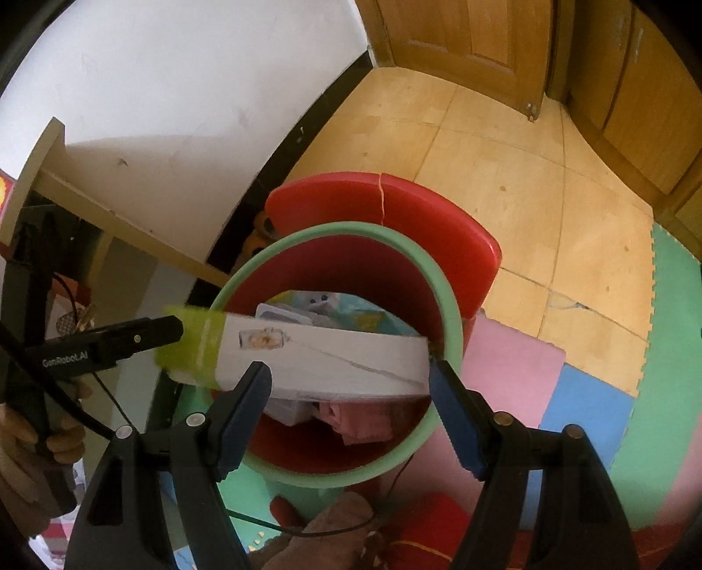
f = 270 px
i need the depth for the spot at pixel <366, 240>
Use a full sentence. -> The z-distance from the camera to the spot at pixel <366, 240> is 253mm.
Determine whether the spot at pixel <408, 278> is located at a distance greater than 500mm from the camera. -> no
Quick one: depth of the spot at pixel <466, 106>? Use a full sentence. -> The z-distance from the camera to the spot at pixel <466, 106> is 837mm.
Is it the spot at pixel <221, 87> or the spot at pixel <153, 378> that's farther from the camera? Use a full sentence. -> Seen from the camera, of the spot at pixel <221, 87> and the spot at pixel <153, 378> the further one is the spot at pixel <153, 378>.
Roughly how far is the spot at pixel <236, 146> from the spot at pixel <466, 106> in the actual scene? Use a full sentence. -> The estimated distance from the spot at pixel <466, 106> to the spot at pixel <236, 146> is 898mm.
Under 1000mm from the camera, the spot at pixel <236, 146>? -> yes
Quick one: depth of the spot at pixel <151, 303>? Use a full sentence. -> Relative to the camera, the spot at pixel <151, 303> sits at a depth of 657mm.
